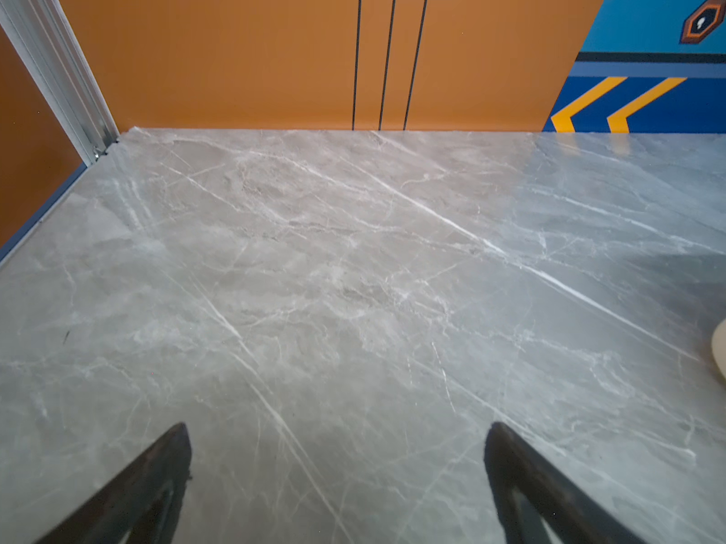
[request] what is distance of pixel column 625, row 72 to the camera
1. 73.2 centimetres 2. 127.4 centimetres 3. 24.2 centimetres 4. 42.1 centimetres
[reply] 4. 42.1 centimetres
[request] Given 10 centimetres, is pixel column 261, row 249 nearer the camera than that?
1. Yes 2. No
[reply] 2. No
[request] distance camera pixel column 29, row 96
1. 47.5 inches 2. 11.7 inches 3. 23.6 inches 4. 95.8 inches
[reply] 2. 11.7 inches
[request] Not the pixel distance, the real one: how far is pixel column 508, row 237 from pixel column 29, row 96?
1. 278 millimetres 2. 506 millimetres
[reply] 2. 506 millimetres
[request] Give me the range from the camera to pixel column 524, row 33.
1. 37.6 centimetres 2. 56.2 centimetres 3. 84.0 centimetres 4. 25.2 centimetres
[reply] 1. 37.6 centimetres
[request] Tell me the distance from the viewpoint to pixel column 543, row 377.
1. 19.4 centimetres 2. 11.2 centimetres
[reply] 1. 19.4 centimetres
